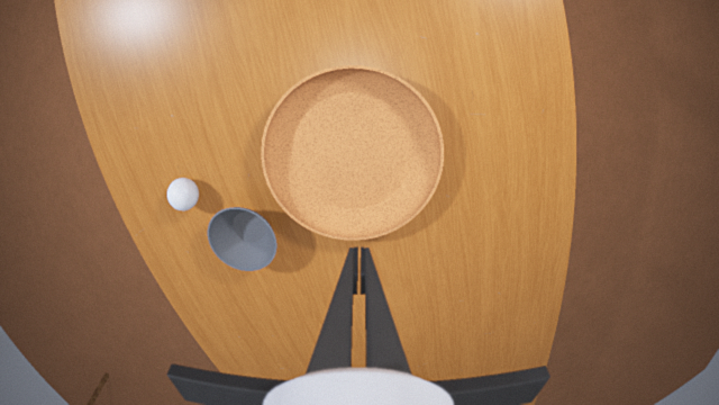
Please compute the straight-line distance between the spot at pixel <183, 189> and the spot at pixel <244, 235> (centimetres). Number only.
9.9

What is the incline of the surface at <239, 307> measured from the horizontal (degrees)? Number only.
0

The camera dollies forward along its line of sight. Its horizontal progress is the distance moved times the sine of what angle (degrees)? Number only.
25

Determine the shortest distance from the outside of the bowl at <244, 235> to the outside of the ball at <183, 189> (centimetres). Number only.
3.1

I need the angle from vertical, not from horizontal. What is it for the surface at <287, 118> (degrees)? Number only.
59

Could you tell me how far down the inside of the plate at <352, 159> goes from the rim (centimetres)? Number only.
2.3

